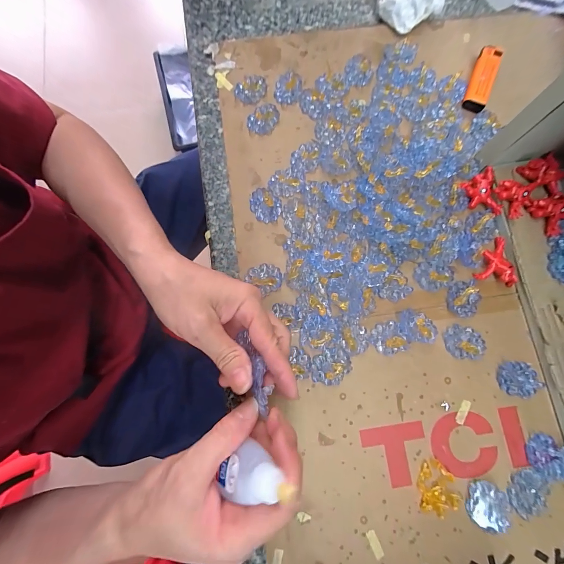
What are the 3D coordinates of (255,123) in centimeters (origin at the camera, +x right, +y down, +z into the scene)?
(-2.9, -17.4, 30.9)

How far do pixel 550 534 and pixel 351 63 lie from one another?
1.632 feet

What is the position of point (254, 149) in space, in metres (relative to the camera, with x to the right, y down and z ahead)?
(-0.031, -0.147, 0.310)

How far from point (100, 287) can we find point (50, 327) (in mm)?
86

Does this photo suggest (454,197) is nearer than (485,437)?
No

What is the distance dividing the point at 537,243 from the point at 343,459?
27.8 centimetres

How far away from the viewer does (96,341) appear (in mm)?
321

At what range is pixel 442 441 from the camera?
253 mm

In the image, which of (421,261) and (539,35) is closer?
(421,261)

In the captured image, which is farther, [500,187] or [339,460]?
[500,187]

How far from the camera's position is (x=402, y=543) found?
236 millimetres

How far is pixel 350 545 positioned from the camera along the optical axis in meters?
0.236

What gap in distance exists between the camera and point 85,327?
30.0 cm

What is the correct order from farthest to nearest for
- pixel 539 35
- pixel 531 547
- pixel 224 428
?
pixel 539 35 → pixel 531 547 → pixel 224 428

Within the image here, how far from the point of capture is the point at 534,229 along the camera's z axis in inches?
10.89

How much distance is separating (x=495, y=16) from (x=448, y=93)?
152 millimetres

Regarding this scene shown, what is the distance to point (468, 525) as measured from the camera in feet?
0.785

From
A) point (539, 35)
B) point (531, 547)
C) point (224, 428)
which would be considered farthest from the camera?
point (539, 35)

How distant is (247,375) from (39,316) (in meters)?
0.191

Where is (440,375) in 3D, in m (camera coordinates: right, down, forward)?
(0.149, 0.088, 0.263)

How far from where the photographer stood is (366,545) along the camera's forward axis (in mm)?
236

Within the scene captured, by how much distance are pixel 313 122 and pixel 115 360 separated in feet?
1.221

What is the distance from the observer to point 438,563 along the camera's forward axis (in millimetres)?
233
